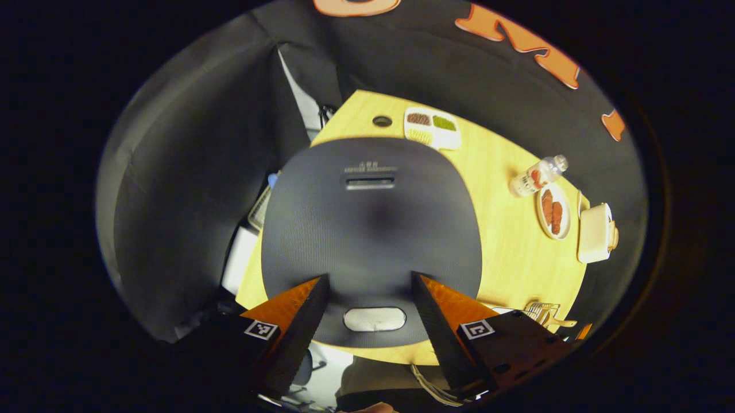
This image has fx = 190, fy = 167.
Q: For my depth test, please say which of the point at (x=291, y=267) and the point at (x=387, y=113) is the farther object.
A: The point at (x=387, y=113).
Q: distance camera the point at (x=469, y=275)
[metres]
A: 0.150 metres.
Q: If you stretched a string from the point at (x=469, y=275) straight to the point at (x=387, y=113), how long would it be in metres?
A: 0.521 metres.
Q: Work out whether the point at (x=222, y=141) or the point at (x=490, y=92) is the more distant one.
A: The point at (x=222, y=141).
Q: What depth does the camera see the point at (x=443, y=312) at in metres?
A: 0.089 metres.
